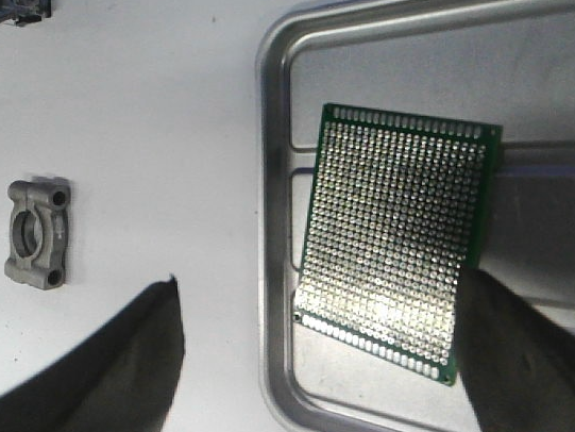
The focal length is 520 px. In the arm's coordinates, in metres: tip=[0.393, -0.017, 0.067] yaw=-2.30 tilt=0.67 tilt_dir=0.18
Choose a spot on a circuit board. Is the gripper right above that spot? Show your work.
Circuit board: pixel (401, 181)
Going straight down, the gripper lands at: (417, 275)
Offset right in the image: about -0.004 m
Offset up in the image: about 0.030 m
Image right, in the arm's axes = (cos(yaw), sin(yaw)) = (cos(-2.30), sin(-2.30)) = (-0.666, -0.746)
Image up, in the arm's axes = (-sin(yaw), cos(yaw)) = (0.746, -0.666)
Move = offset right * image right + offset up * image up = -0.004 * (-0.666, -0.746) + 0.030 * (0.746, -0.666) = (0.025, -0.017) m
Goal = tip + move = (0.393, -0.017) + (0.025, -0.017) = (0.418, -0.034) m
Length of the move = sqrt(0.025^2 + (-0.017)^2) = 0.030 m
Lined up (within 0.02 m)? 0.030 >= 0.02, so no
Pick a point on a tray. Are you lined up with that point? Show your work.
Tray: pixel (536, 50)
Going straight down, the gripper lands at: (417, 275)
Offset right in the image: about 0.037 m
Offset up in the image: about 0.065 m
Image right, in the arm's axes = (cos(yaw), sin(yaw)) = (cos(-2.30), sin(-2.30)) = (-0.666, -0.746)
Image up, in the arm's axes = (-sin(yaw), cos(yaw)) = (0.746, -0.666)
Move = offset right * image right + offset up * image up = 0.037 * (-0.666, -0.746) + 0.065 * (0.746, -0.666) = (0.024, -0.071) m
Goal = tip + move = (0.393, -0.017) + (0.024, -0.071) = (0.417, -0.088) m
Length of the move = sqrt(0.024^2 + (-0.071)^2) = 0.075 m
Lined up (within 0.02 m)? 0.075 >= 0.02, so no
